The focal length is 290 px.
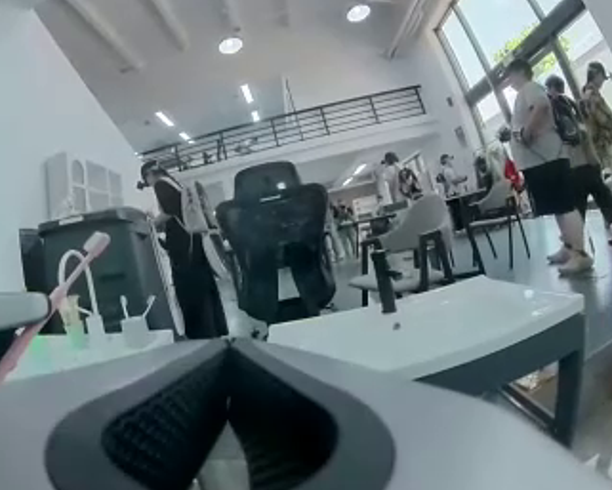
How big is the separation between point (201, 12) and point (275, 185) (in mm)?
5925

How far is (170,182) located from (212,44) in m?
5.216

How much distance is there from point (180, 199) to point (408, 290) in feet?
5.118

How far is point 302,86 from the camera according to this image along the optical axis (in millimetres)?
5873

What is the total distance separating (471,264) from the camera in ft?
10.137

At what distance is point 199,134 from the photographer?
233.65 inches

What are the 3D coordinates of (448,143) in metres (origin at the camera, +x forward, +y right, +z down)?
(5.841, 3.122, -2.041)

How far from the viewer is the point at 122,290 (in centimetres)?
116.5

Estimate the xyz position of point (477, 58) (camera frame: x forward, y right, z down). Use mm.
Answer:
(4332, 3240, -3142)

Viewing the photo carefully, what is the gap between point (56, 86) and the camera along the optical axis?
6.610 ft

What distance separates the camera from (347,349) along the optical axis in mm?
667

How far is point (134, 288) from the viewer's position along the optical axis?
1.193 meters

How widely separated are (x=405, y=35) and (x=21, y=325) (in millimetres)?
7087

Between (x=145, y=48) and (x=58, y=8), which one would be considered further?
(x=145, y=48)

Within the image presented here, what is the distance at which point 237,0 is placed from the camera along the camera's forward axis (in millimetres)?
4416

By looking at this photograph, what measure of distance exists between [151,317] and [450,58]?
21.735 ft

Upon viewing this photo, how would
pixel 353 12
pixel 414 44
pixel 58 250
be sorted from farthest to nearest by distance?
pixel 414 44 → pixel 353 12 → pixel 58 250

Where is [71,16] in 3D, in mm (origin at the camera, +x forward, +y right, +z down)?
(3200, -4253, -4285)

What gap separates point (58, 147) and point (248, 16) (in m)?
5.029

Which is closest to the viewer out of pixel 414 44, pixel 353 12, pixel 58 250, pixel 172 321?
pixel 58 250

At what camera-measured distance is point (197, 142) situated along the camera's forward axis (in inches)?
232.15

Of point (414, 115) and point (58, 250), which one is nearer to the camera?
point (58, 250)
